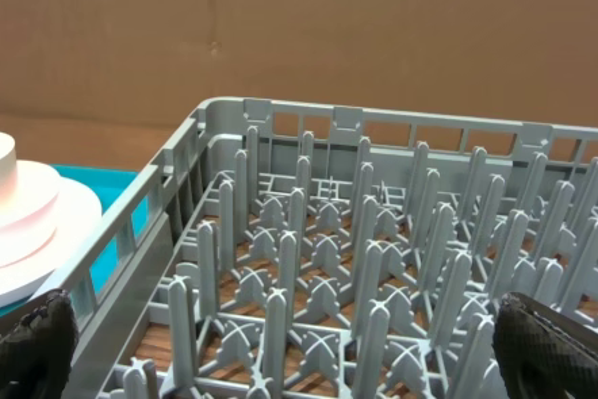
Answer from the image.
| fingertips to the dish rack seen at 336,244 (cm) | 27.6 |
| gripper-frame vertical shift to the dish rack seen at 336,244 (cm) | down by 14.8 |
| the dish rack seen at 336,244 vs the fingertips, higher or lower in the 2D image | higher |
